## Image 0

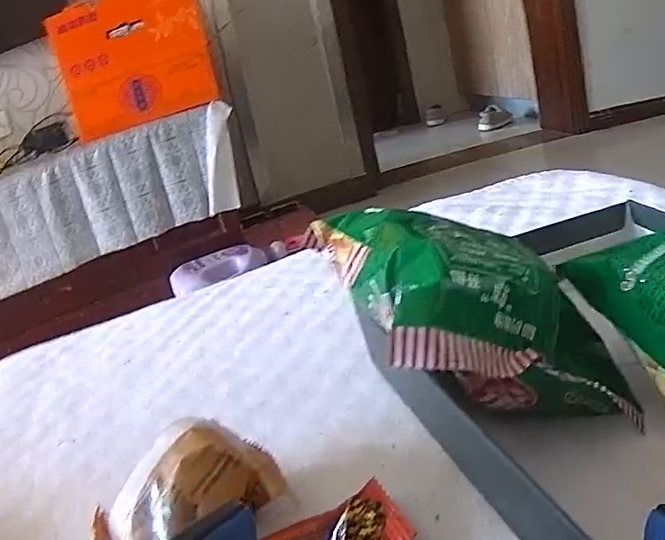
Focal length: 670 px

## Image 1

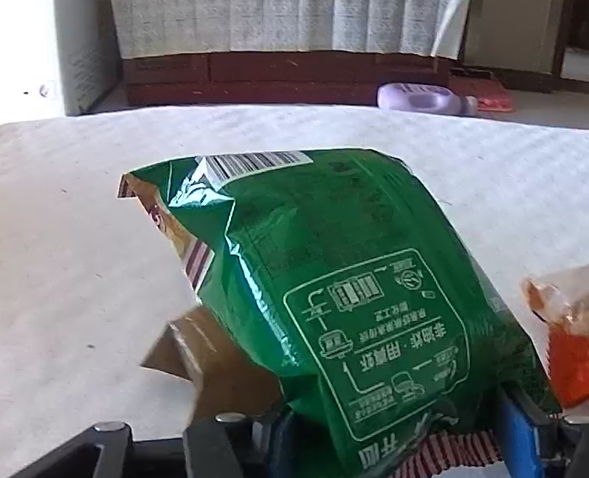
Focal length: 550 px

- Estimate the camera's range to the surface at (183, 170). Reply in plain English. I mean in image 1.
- I'd estimate 0.15 m.
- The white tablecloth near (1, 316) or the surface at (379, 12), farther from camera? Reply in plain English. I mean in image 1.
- I'd go with the surface at (379, 12).
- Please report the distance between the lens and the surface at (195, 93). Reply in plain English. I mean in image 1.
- 1.91 m.
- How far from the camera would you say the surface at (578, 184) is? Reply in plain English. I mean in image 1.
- It's roughly 0.37 m from the lens.
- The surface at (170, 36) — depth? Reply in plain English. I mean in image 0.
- Roughly 1.70 m from the viewpoint.
